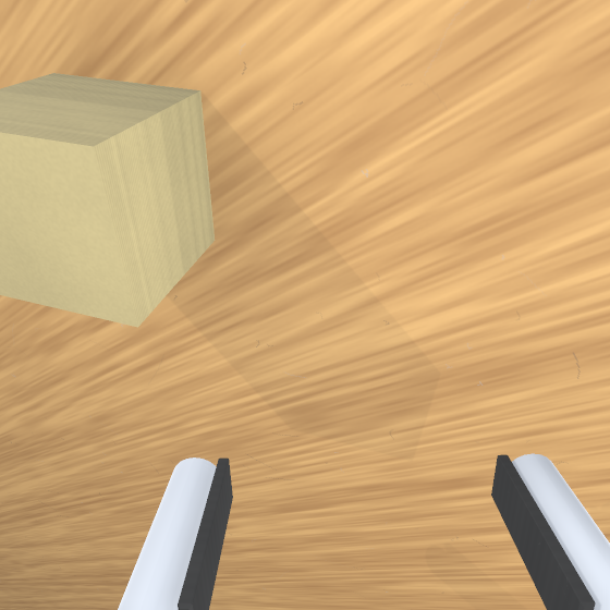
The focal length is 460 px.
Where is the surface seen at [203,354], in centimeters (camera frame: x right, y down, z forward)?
(-3.2, 1.5, 14.3)

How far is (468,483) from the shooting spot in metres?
0.144

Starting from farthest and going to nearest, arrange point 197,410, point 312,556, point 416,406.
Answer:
1. point 312,556
2. point 197,410
3. point 416,406

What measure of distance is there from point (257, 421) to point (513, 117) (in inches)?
4.59

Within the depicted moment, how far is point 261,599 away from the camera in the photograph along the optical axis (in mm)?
254

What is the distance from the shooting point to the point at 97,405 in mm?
179

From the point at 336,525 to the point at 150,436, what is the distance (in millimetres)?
82

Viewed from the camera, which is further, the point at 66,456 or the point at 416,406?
the point at 66,456

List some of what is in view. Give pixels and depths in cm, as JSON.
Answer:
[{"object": "cube", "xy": [100, 194], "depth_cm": 7.2}]

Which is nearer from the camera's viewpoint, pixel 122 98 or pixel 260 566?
pixel 122 98

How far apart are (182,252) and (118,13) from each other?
47 mm

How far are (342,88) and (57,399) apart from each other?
0.165 meters

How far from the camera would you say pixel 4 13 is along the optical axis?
0.312 feet

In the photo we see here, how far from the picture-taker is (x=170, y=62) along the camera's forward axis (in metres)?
0.092

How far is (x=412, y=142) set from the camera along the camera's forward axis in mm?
88

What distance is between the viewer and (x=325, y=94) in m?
0.087

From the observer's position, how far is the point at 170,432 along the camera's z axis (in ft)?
0.577

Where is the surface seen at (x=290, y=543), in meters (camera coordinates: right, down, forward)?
(-0.007, 0.105, 0.203)
